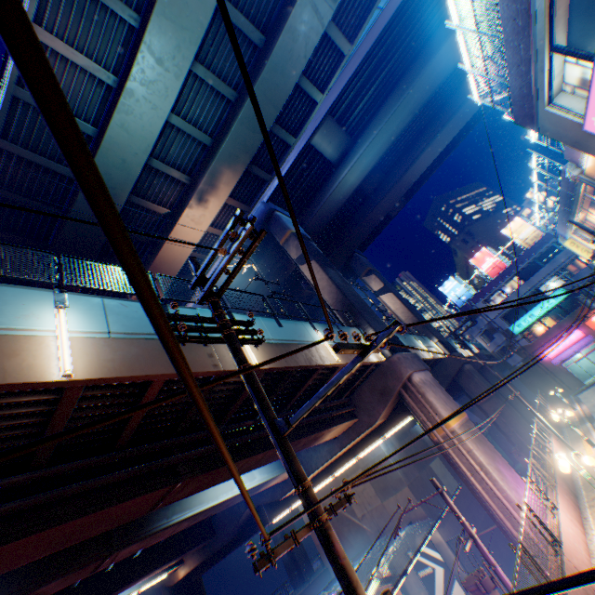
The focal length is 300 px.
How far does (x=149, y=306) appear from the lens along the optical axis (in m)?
0.68

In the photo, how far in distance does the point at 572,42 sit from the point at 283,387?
47.9 feet

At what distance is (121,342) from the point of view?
720cm

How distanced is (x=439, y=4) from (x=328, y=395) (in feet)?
91.8

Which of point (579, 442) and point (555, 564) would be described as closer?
point (555, 564)

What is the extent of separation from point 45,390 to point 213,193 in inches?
633

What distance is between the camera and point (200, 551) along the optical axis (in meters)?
24.6

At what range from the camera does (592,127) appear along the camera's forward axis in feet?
32.6

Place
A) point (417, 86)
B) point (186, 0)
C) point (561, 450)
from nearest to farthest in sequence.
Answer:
point (186, 0) < point (561, 450) < point (417, 86)

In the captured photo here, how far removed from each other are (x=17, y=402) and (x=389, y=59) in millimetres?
28760

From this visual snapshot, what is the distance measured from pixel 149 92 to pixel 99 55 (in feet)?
8.34

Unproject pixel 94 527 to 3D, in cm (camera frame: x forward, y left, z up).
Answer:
(812, 555, -628)

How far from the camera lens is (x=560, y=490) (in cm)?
1221

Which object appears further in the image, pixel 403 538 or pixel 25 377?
pixel 403 538

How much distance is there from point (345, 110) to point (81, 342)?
2467cm

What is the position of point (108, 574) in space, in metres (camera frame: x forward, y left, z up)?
(18.48, 11.75, -17.18)

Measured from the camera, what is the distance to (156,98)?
1461cm

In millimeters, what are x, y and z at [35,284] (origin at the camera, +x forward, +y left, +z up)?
(18938, 16659, 858)

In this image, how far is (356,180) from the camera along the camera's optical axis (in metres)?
27.2

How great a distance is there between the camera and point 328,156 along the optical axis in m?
25.4

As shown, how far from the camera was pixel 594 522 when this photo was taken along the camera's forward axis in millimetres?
10609

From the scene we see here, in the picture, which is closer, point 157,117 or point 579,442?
point 157,117

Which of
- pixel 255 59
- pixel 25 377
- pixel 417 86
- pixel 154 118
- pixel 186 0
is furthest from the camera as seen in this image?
pixel 417 86
